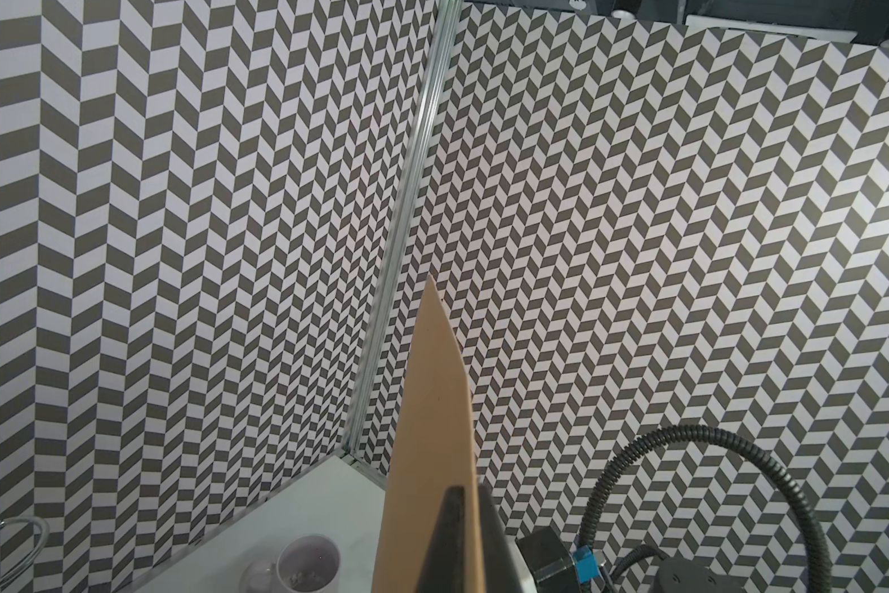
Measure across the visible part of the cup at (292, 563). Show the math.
Real size ≈ 13.1 cm
Endpoints: (251, 563), (339, 563)
Size in the image = 339 - 251 = 88 px
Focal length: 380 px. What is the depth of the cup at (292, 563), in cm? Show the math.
Distance from the camera = focal length · real size / size in the image = 380 · 13.1 / 88 = 56.6 cm
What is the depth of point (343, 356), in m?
0.810
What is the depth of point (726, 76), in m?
0.554
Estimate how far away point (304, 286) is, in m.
0.646
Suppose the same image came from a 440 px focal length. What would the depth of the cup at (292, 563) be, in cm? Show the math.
Distance from the camera = focal length · real size / size in the image = 440 · 13.1 / 88 = 65.5 cm
